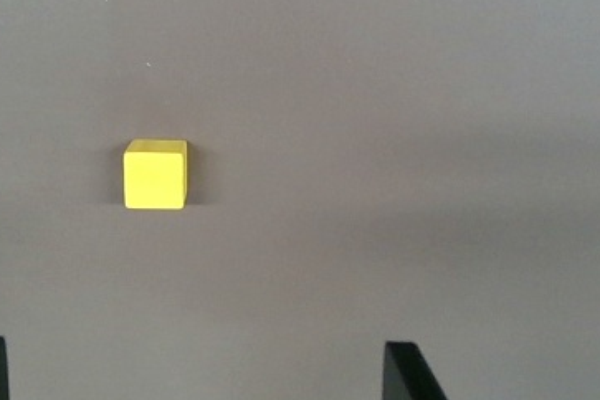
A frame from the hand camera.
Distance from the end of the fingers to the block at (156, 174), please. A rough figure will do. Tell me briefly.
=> The block at (156, 174) sits 38cm from the gripper's fingertips.
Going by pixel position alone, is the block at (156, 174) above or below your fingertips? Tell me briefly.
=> In the picture, the block at (156, 174) is above the fingertips.
